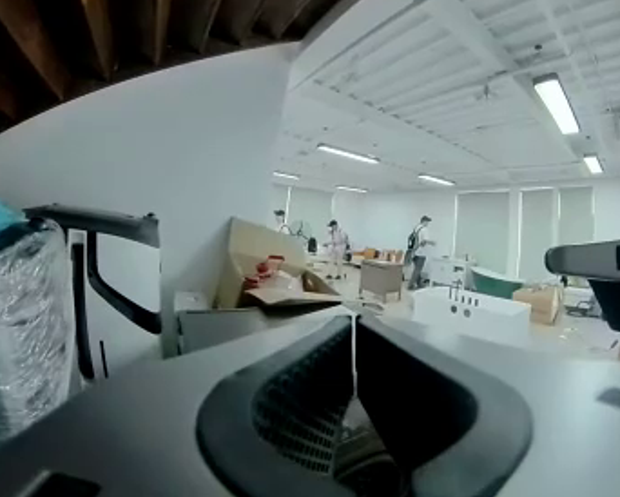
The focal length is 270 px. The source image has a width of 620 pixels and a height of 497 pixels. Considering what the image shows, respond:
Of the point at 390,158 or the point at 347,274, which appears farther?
the point at 347,274

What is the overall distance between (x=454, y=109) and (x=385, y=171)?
2235 mm

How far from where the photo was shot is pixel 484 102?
2.203m

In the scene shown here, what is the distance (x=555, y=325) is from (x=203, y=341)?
5291 millimetres

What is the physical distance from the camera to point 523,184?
4441mm

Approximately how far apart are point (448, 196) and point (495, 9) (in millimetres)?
4524

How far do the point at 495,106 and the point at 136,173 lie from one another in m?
3.209

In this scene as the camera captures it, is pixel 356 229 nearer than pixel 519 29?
No

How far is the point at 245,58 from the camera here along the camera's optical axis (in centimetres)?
153.0

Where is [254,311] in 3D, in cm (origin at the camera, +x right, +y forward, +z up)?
(-18.5, 93.9, -21.1)

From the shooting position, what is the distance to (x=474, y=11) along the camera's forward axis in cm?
111.7

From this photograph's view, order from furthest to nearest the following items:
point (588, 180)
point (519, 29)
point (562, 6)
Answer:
point (588, 180) → point (519, 29) → point (562, 6)

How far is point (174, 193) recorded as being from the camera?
152.1 centimetres

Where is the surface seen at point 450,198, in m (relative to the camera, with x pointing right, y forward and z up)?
(2.927, 5.183, 0.965)

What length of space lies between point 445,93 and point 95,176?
2.842m

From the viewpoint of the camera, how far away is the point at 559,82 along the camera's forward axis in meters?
1.135

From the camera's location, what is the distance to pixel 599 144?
7.721 feet

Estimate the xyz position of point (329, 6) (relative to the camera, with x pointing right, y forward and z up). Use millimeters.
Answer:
(76, 1292, 1498)

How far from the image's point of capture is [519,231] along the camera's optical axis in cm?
455.3

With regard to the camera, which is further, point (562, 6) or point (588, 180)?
point (588, 180)

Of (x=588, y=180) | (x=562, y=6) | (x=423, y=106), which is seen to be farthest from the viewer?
(x=588, y=180)

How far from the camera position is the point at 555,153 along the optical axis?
305.0 centimetres

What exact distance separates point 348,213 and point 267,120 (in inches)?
176.43
